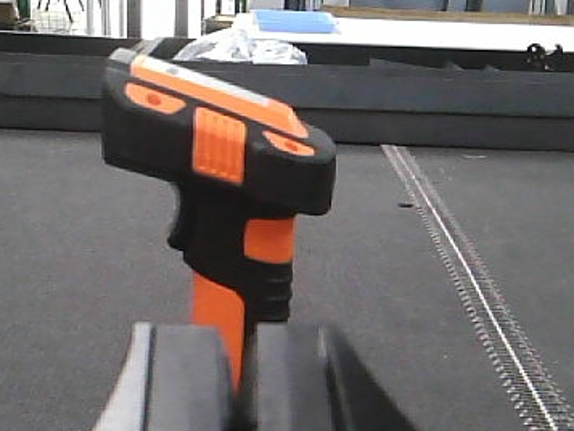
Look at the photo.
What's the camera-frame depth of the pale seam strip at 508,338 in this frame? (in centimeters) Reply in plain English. The pale seam strip at 508,338 appears at a camera distance of 50.5 cm.
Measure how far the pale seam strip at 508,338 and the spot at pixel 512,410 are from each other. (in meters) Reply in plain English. Measured point to point, the pale seam strip at 508,338 and the spot at pixel 512,410 are 0.079 m apart.
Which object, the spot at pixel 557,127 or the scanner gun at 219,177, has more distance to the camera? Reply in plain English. Between the spot at pixel 557,127 and the scanner gun at 219,177, the greater distance from the camera belongs to the spot at pixel 557,127.
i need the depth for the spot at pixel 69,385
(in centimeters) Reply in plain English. In this image, the depth of the spot at pixel 69,385 is roughly 42.4 cm.
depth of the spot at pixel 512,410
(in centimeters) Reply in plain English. From where the picture was taken, the spot at pixel 512,410 is about 43.3 cm away.
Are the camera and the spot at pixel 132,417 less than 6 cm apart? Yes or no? No
